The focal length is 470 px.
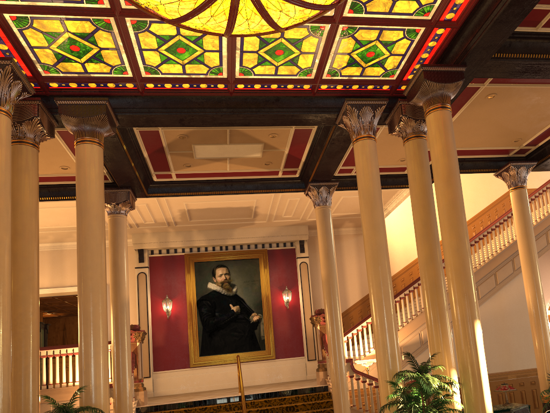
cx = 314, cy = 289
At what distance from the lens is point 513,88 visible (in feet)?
25.2

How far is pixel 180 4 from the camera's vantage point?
4575 mm

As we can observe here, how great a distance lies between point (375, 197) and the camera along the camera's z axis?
6.88 metres

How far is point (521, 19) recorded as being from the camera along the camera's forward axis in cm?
555

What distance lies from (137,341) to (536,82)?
906cm

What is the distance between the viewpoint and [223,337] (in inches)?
556

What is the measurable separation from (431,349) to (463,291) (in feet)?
3.87

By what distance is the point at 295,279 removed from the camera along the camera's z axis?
48.6 feet

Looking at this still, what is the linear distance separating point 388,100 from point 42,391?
28.9ft

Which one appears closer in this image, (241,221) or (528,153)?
(528,153)

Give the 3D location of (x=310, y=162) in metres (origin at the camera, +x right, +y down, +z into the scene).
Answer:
(-0.07, -2.61, 9.60)

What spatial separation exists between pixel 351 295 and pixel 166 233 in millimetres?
6113

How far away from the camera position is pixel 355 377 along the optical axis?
32.1 feet

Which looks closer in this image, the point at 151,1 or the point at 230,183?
the point at 151,1

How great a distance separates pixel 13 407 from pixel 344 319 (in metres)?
10.6

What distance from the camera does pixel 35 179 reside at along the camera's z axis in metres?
6.20

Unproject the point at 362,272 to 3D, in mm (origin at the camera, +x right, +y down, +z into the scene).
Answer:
(1685, -559, 15485)

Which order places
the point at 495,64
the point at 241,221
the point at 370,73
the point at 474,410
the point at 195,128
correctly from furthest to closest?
1. the point at 241,221
2. the point at 195,128
3. the point at 370,73
4. the point at 495,64
5. the point at 474,410

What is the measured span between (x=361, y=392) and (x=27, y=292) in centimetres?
741

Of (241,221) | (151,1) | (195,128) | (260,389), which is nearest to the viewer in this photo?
(151,1)

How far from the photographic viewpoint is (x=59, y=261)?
13.9m

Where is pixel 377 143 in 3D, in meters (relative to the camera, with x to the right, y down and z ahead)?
(1.25, -2.87, 9.20)

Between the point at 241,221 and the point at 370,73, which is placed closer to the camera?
the point at 370,73
